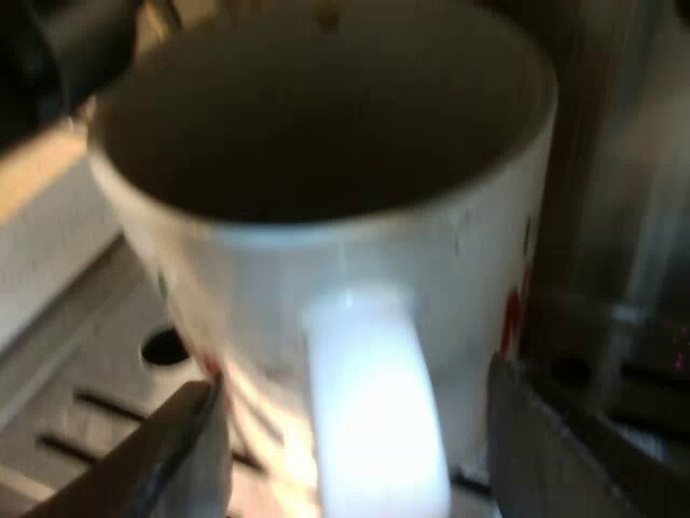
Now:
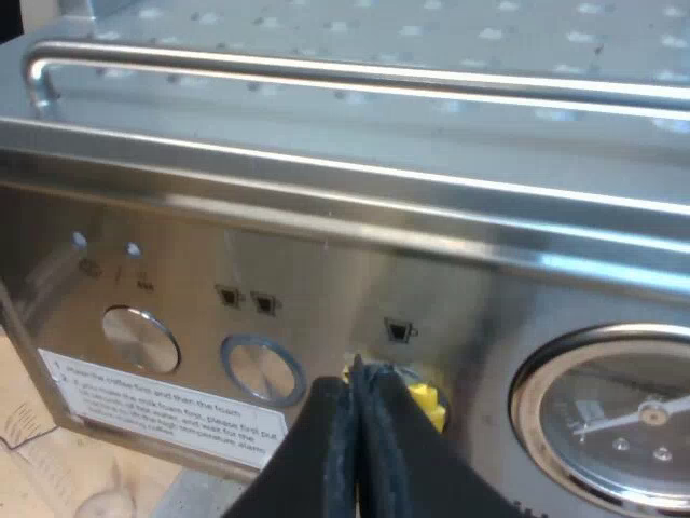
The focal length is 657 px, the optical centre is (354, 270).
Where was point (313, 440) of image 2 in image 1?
on the gripper
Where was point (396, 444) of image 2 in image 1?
on the gripper
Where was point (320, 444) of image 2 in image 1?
on the gripper
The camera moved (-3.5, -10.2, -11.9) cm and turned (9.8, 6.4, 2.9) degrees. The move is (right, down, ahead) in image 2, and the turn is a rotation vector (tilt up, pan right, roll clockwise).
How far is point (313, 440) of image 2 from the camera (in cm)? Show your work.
Same point in image 1: it moves with the camera, so can't triangulate
Depth by eye ≈ 9.4 cm
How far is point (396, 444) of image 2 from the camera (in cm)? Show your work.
Same point in image 1: it moves with the camera, so can't triangulate
Depth by eye ≈ 9.3 cm
